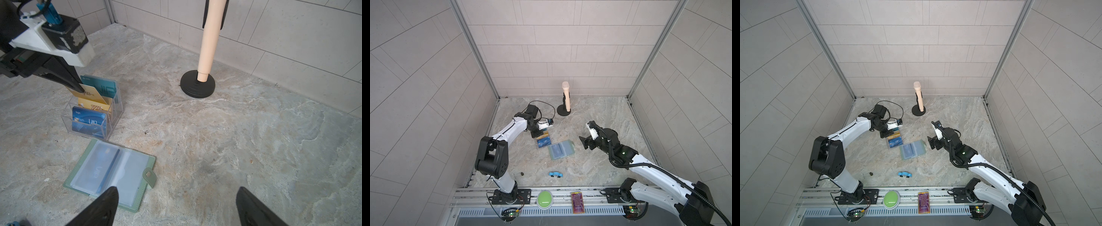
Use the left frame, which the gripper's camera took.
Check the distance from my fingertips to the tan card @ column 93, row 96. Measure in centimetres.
29 cm from the fingertips.
